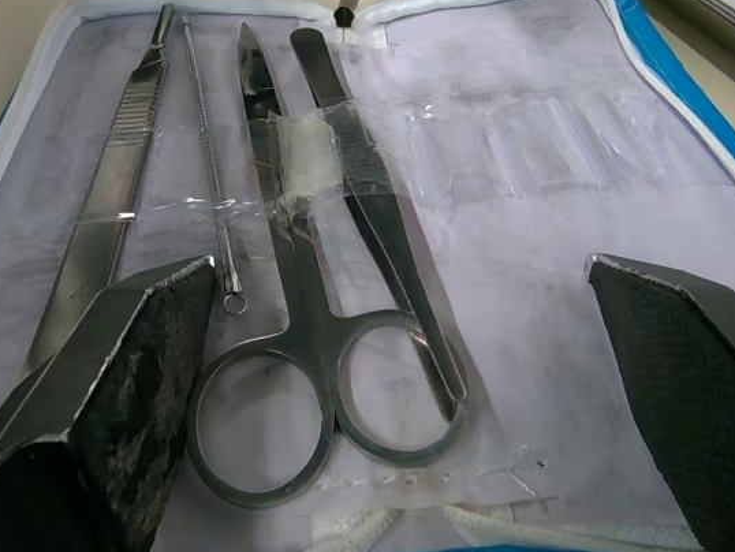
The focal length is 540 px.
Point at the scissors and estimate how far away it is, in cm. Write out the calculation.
Location: (316, 338)
Endpoints: (203, 481), (377, 310)
Apparent size = sqrt((377 - 203)^2 + (481 - 310)^2) = 244 px
Real size: about 4.0 cm
Distance from the camera = focal length * real size / apparent size = 540 * 4.0 / 244 = 8.9 cm
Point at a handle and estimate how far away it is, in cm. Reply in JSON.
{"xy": [167, 12], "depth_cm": 15.6}
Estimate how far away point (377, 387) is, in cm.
9.1
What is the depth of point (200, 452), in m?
0.08
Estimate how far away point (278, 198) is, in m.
0.11
